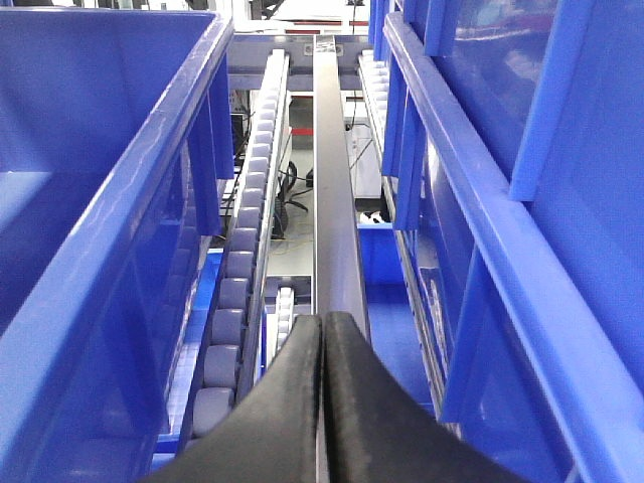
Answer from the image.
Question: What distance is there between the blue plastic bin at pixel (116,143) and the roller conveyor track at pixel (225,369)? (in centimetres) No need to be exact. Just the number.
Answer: 30

